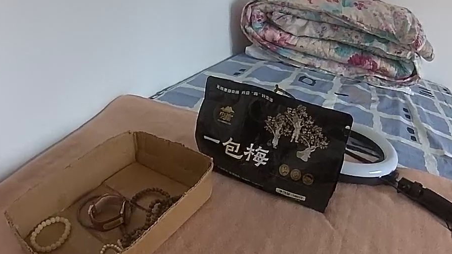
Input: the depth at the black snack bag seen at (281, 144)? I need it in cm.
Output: 44.3 centimeters.
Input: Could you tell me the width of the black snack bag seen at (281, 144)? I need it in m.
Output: 0.144 meters.
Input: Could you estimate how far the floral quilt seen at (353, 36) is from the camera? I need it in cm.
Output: 96.6 centimeters.
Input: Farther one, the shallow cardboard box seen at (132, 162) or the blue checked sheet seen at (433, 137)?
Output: The blue checked sheet.
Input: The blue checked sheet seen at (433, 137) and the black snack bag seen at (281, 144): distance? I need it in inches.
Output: 22.6 inches.
